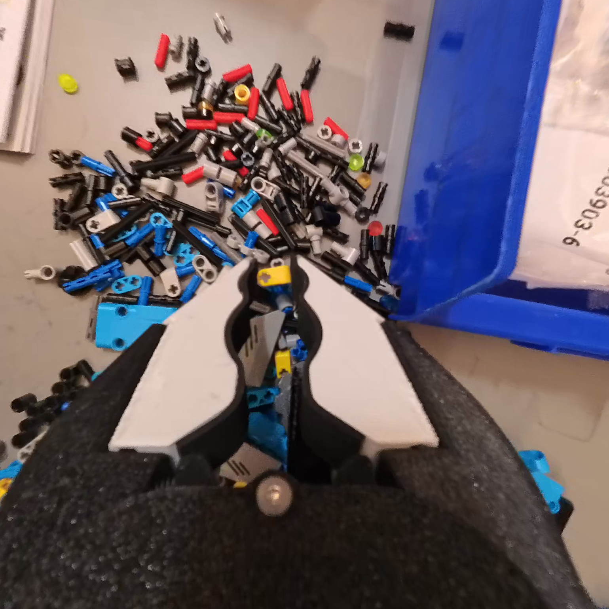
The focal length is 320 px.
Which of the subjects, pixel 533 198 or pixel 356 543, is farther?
pixel 533 198

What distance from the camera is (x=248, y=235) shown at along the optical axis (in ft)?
0.530

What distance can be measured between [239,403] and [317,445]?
21 mm

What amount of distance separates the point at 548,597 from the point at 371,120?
0.628 feet

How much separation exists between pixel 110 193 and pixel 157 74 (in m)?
0.069

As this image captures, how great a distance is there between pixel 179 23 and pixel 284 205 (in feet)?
0.377

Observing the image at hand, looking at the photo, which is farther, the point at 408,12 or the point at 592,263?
the point at 408,12

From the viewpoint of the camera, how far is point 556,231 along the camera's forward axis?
125 millimetres

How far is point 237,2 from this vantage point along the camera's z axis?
163 mm

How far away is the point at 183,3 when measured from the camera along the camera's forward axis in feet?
0.522

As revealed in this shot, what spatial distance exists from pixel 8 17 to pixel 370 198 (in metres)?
0.206

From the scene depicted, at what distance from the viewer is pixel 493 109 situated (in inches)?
3.69

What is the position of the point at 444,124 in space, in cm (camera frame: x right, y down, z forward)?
(5.5, -7.3, 13.1)

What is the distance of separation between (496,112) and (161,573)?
0.412 ft

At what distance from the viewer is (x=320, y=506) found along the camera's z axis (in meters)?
0.052

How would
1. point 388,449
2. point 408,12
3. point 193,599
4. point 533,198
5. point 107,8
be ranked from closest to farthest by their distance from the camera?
point 193,599
point 388,449
point 533,198
point 107,8
point 408,12

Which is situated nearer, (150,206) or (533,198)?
(533,198)

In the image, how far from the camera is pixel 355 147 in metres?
0.175

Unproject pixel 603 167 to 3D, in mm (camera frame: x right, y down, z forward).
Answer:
(100, -47, 116)

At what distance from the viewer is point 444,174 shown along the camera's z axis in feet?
0.402

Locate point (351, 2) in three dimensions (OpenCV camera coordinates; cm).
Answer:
(2.5, -16.6, 17.1)

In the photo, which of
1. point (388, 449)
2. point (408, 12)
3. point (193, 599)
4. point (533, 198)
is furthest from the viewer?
point (408, 12)

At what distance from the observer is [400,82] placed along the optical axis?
0.177 m
